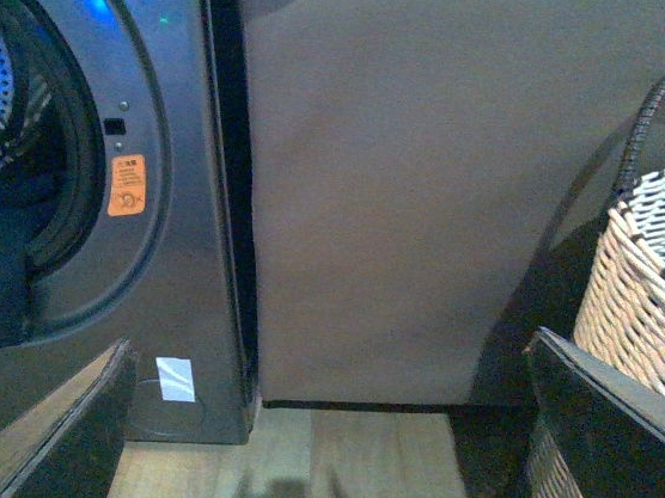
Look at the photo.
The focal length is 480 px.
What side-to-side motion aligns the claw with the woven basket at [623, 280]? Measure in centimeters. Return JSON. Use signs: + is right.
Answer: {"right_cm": 23.0}
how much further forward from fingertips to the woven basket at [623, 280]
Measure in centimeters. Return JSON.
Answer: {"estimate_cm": 19.6}
